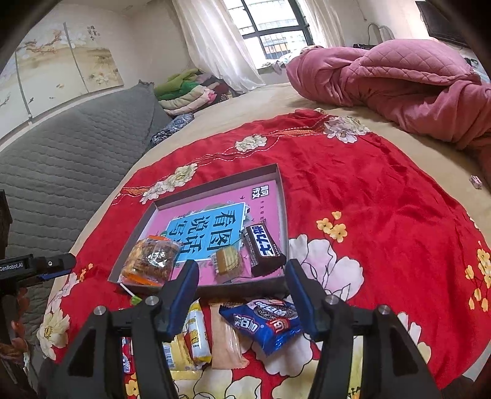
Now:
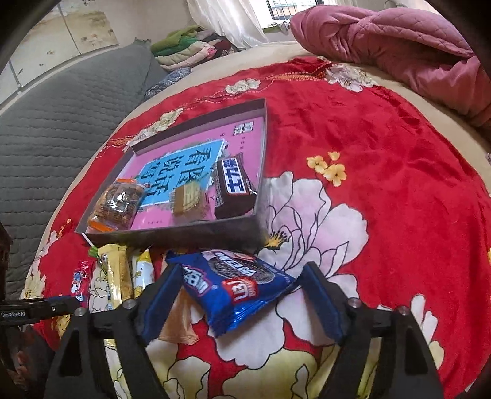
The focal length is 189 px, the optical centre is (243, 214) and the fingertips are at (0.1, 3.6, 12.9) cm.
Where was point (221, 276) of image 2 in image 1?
[264, 319]
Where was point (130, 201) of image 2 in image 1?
[168, 258]
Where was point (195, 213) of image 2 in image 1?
[235, 272]
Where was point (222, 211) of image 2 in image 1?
[256, 269]
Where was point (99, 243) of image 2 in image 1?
[139, 293]
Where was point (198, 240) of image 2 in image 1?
[241, 292]
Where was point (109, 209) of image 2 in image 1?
[149, 264]
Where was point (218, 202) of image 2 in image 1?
[253, 263]
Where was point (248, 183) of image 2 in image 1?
[275, 247]
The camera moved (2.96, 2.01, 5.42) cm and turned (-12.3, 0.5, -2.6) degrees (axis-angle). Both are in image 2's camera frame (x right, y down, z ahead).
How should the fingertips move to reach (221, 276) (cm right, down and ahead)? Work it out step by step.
Match in image 1: (264, 319)
Lens distortion: too large to triangulate
Depth ~ 10.1 cm
Right of the camera ~ -1.3 cm
Down from the camera ~ 3.5 cm
From the fingertips = (right, down, depth) - fingertips = (-1.3, 3.5, 10.1) - (0.1, 3.6, 12.9) = (-1.4, -0.1, -2.8) cm
Is that point where the fingertips would close? maybe
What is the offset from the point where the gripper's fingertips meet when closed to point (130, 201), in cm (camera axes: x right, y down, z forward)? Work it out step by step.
Match in image 1: (168, 258)
Lens distortion: too large to triangulate
Depth ~ 21.1 cm
Right of the camera ~ -14.5 cm
Down from the camera ~ -1.7 cm
From the fingertips = (right, down, depth) - fingertips = (-14.5, -1.7, 21.1) - (0.1, 3.6, 12.9) = (-14.6, -5.3, 8.2) cm
Is that point where the fingertips would close? no
